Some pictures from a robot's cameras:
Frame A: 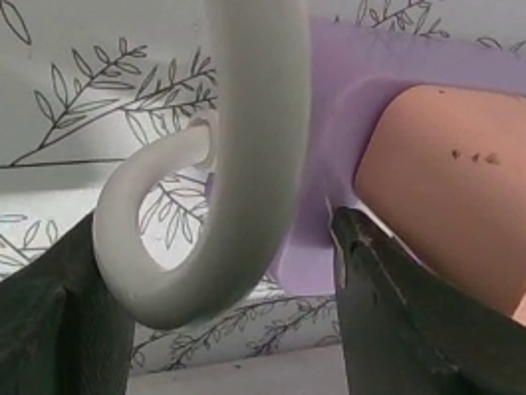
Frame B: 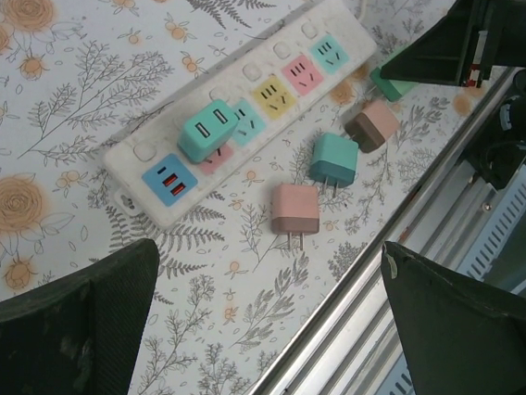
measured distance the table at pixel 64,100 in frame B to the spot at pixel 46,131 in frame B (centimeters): 3.3
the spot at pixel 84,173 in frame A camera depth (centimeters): 15.3
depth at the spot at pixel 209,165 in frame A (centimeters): 16.9
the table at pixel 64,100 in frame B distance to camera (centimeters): 31.5
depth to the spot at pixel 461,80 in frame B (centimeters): 33.9
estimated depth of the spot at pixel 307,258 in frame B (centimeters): 36.0
